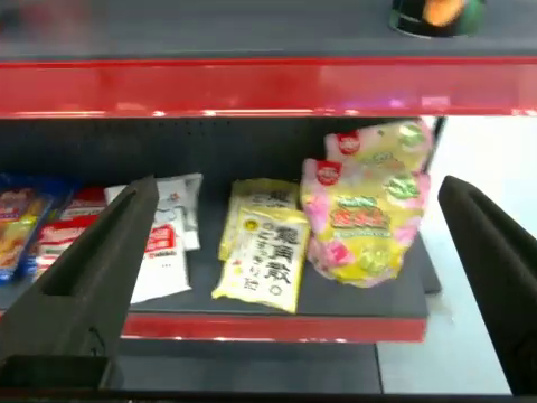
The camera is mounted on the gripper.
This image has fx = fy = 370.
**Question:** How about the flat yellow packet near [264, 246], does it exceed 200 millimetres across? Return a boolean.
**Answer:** false

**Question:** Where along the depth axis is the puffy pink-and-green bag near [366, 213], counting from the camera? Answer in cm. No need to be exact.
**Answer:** 52 centimetres

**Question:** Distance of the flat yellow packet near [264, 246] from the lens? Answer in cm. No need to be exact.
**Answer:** 63 centimetres

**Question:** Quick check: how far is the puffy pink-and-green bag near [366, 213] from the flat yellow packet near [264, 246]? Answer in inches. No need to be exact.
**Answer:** 8 inches

